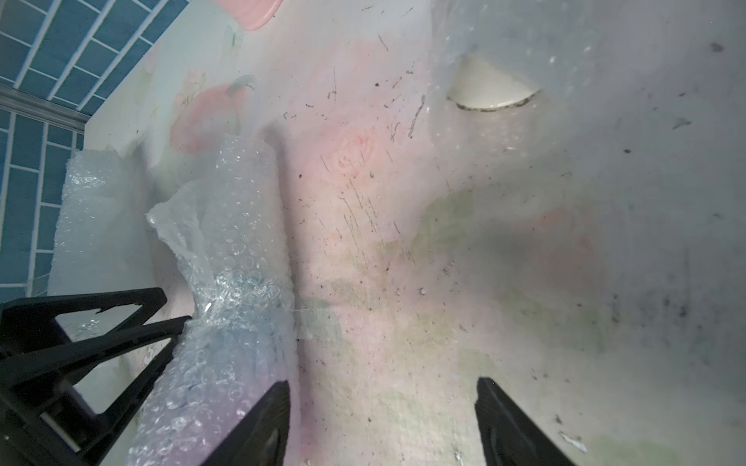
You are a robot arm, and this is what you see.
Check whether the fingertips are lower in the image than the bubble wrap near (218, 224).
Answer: Yes.
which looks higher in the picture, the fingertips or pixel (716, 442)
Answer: The fingertips are higher in the picture.
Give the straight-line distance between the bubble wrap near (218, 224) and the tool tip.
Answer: The distance separating the bubble wrap near (218, 224) from the fingertips is 15.9 centimetres.
